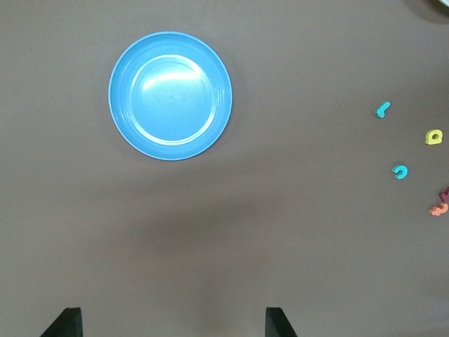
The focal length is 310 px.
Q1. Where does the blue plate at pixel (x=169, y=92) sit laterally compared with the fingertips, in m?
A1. 0.031 metres to the left.

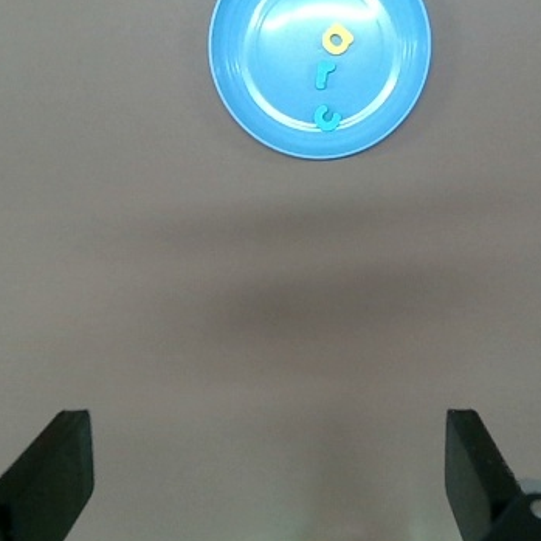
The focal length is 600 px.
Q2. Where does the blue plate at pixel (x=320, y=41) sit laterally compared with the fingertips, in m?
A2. 0.020 metres to the right.

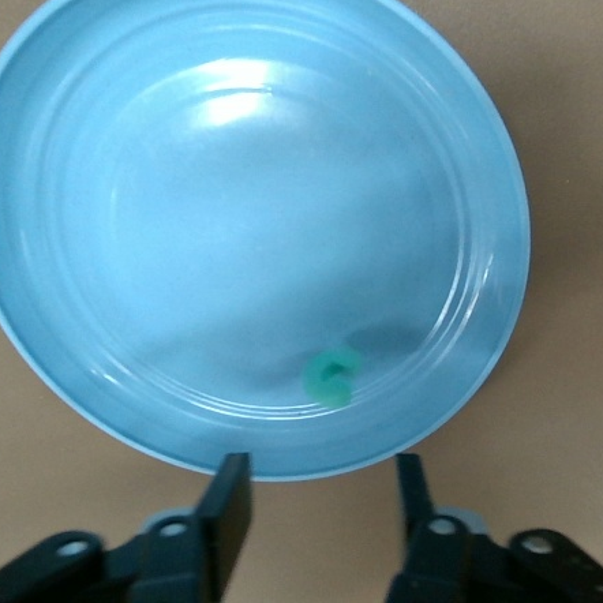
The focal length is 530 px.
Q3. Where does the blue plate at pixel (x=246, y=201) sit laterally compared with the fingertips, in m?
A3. 0.030 metres to the left.

